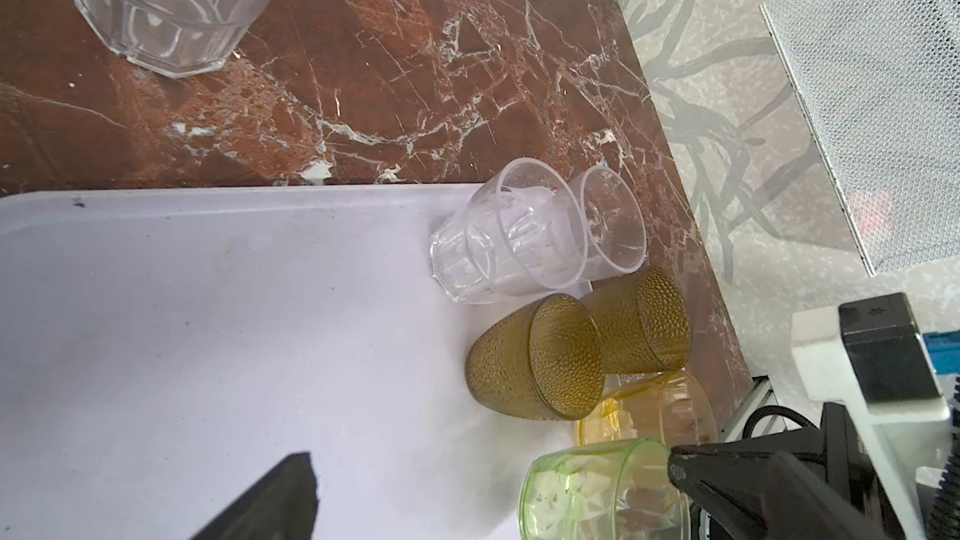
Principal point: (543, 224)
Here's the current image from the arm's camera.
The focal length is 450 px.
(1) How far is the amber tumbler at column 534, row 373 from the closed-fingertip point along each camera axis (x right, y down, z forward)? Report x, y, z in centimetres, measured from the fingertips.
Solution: -0.4, 2.8, 16.3
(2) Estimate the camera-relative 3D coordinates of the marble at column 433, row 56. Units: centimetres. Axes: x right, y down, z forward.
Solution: -9.8, -14.2, 39.6
